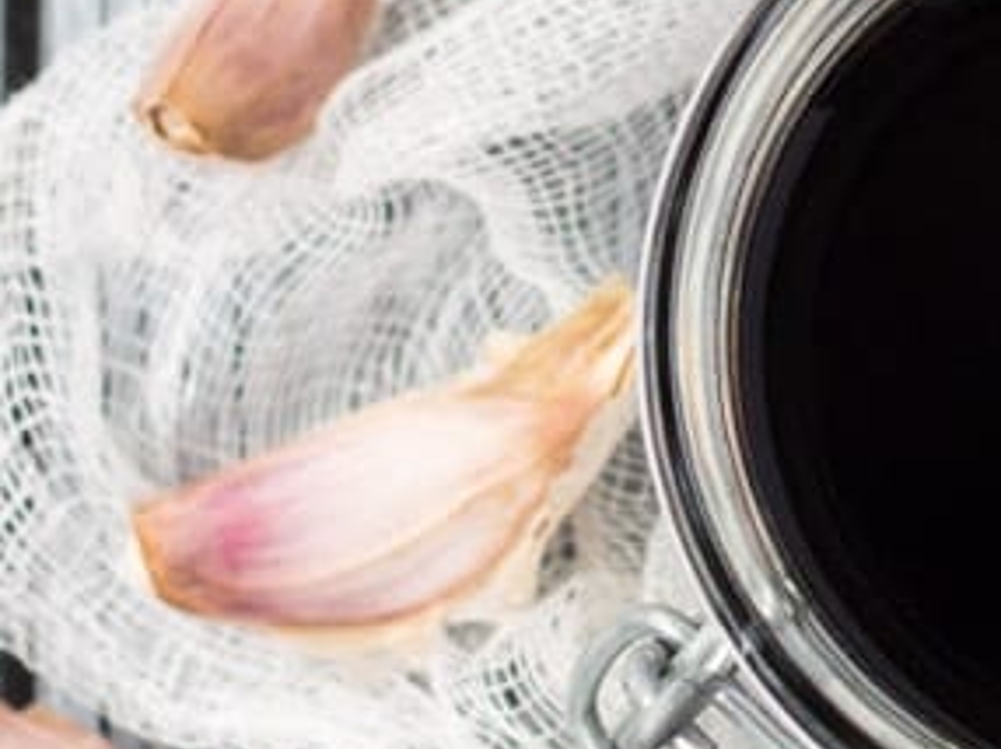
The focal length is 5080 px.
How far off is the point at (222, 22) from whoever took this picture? 422 millimeters
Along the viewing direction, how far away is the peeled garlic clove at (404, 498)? 416 millimeters
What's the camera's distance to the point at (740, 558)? 385 millimeters
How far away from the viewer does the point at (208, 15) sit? 423 millimeters
